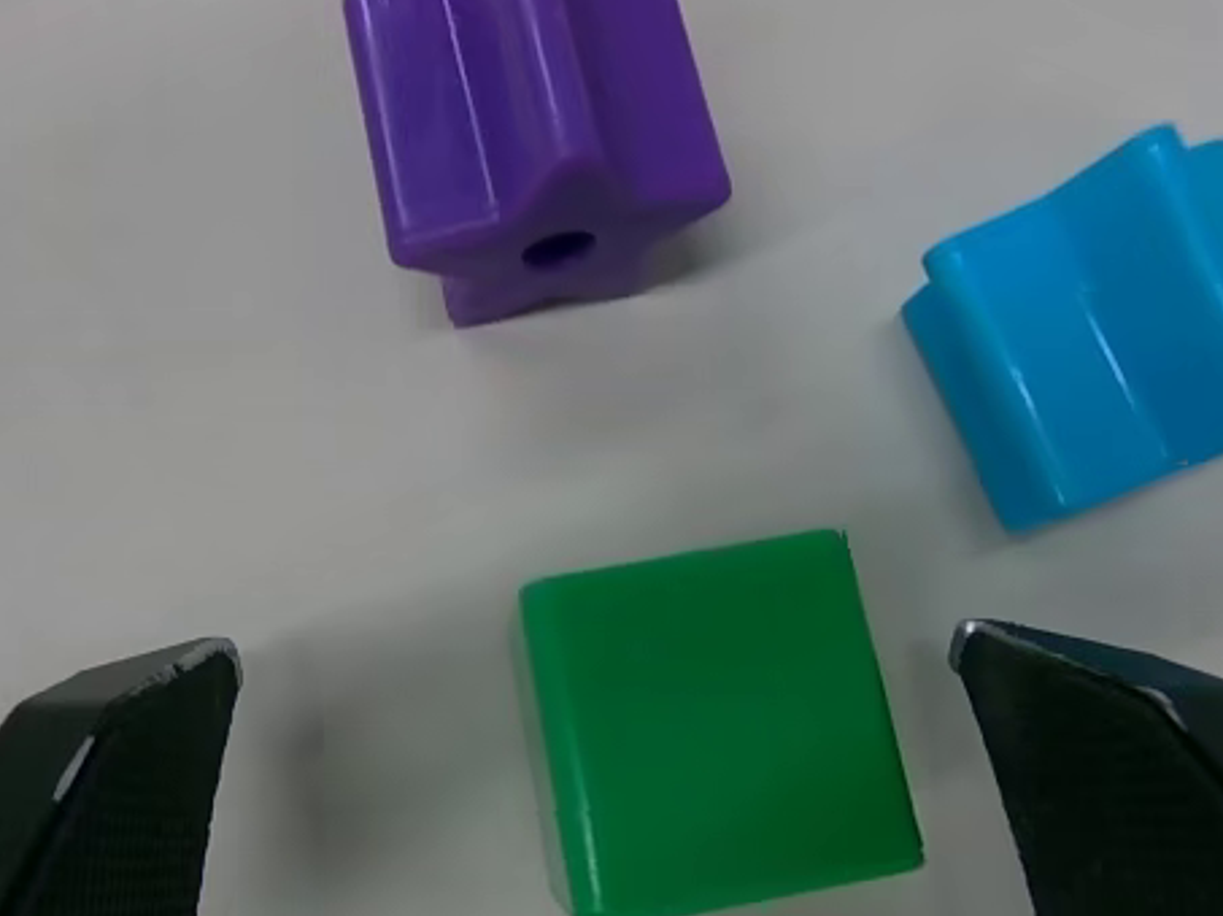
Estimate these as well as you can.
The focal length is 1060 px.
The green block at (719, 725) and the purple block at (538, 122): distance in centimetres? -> ~5.3 centimetres
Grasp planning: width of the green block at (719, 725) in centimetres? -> About 3.1 centimetres, judging by the image.
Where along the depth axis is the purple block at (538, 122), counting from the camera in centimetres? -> Roughly 9.0 centimetres.
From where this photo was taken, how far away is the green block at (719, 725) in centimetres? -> I'd estimate 8.9 centimetres.
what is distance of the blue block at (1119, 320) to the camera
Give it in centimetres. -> I'd estimate 10.0 centimetres.
